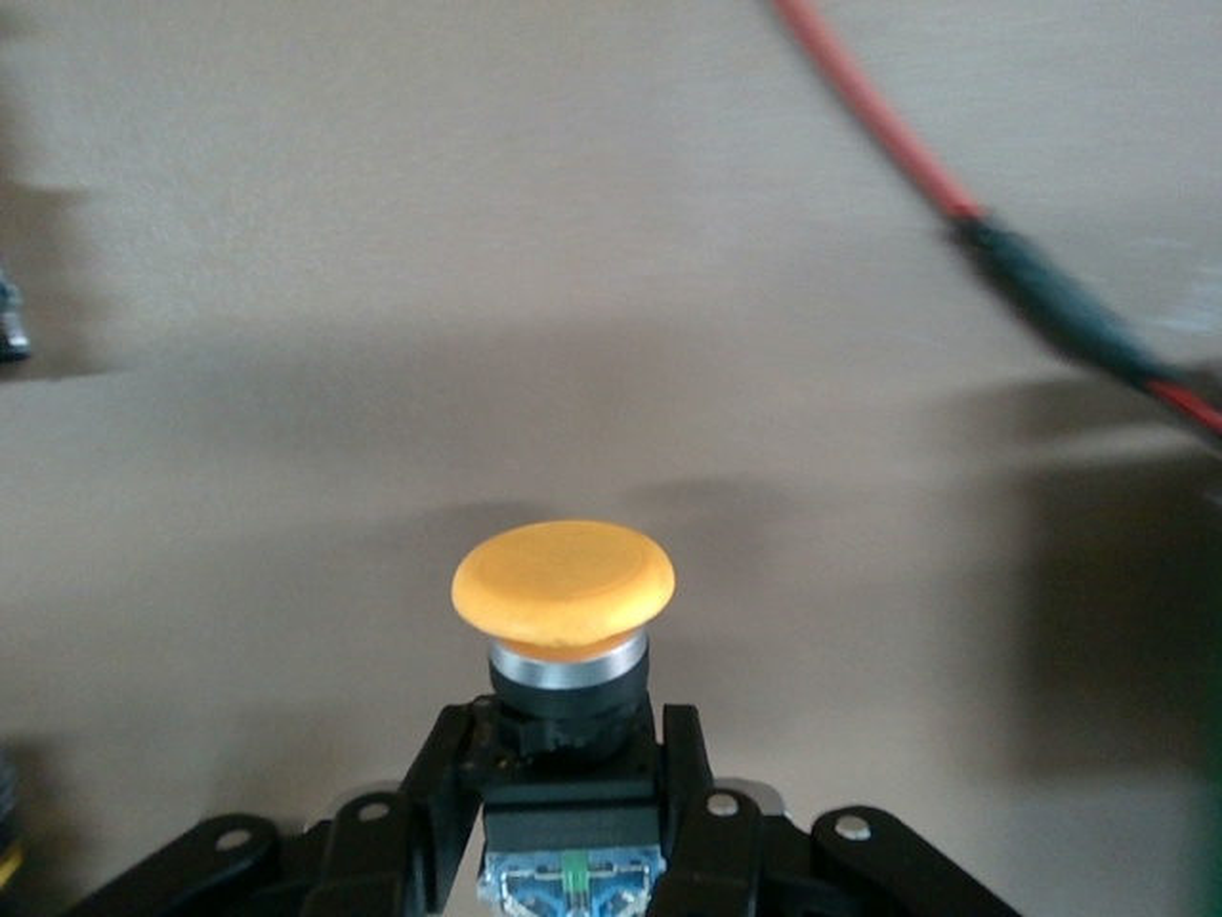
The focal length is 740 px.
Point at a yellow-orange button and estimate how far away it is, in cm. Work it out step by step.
Pixel: (562, 591)
Edges: (453, 590), (673, 590)
Span in the image = 673 − 453 = 220 px
Actual span ≈ 4.0 cm
Depth = focal length × actual span ÷ span in the image = 740 × 4.0 ÷ 220 = 13.5 cm
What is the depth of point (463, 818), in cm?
14.3
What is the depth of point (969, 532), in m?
0.186
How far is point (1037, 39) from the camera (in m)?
0.156
